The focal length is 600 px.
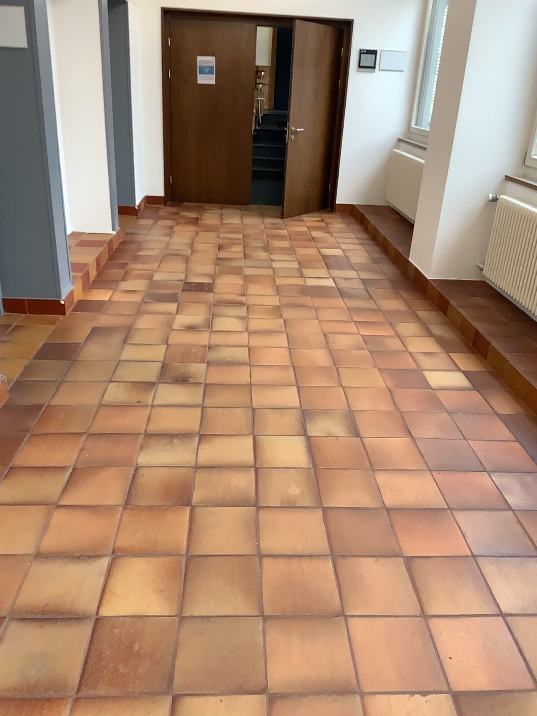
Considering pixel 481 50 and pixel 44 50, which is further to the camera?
pixel 481 50

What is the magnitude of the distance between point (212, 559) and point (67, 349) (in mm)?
1879

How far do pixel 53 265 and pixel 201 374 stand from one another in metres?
1.39

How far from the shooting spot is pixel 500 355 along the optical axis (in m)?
3.52

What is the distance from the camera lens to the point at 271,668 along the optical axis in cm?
164

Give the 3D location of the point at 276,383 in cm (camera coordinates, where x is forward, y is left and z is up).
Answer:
(322, -5, -18)

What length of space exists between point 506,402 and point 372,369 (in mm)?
742

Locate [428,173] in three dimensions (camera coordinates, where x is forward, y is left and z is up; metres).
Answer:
(4.64, -1.25, 1.38)

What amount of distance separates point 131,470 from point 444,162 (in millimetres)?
3313

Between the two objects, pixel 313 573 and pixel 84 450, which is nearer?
pixel 313 573

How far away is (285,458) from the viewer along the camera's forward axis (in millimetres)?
2568

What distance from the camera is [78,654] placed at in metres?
1.65

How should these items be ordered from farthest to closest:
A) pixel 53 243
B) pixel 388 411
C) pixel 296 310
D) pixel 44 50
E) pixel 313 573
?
1. pixel 296 310
2. pixel 53 243
3. pixel 44 50
4. pixel 388 411
5. pixel 313 573

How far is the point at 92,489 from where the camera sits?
2301mm

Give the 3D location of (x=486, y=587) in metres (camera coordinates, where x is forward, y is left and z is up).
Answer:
(1.95, -0.72, -0.78)

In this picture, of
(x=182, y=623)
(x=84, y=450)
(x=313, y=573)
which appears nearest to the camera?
(x=182, y=623)

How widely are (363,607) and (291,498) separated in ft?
1.84

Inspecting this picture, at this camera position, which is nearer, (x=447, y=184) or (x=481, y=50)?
(x=481, y=50)

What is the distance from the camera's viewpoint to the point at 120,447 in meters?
2.57

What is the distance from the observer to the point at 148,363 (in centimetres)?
334

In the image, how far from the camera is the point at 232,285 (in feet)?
15.4

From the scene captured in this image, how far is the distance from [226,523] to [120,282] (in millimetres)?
2869

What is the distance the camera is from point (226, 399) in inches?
119
